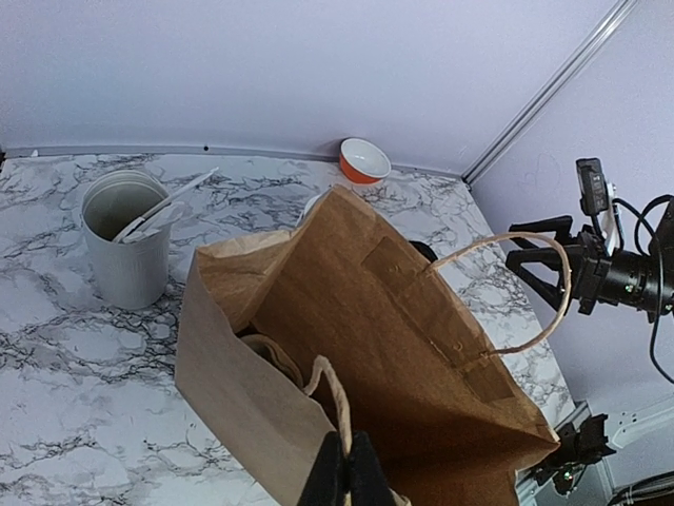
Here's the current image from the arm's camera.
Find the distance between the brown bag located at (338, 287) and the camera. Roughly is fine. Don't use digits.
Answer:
Two hundred seventy-five millimetres.
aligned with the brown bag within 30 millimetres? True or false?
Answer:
False.
